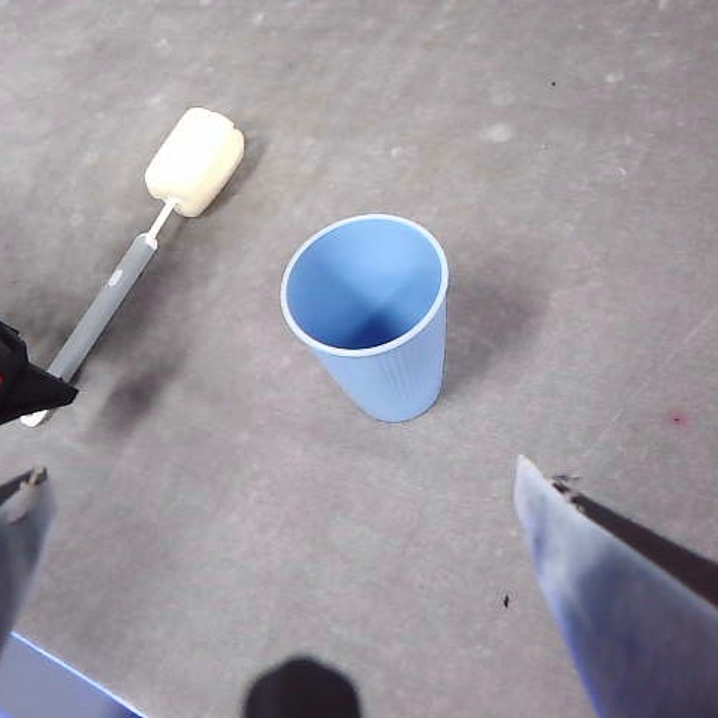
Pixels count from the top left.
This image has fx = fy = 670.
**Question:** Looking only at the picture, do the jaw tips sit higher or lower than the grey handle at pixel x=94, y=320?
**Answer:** The jaw tips are lower in the picture.

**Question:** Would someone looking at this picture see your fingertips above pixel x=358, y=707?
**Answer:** Yes.

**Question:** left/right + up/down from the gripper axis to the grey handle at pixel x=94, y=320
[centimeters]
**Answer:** It's 14.6 cm left and 8.4 cm down.

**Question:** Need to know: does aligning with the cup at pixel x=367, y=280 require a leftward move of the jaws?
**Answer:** no

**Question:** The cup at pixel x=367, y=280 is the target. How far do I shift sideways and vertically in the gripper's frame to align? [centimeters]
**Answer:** You'd move 4.4 cm right and 2.6 cm down.

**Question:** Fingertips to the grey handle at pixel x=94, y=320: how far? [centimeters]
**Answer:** approx 40.0 cm

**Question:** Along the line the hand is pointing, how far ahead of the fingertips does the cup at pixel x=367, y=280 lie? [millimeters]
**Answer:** The cup at pixel x=367, y=280 is 259 mm ahead.

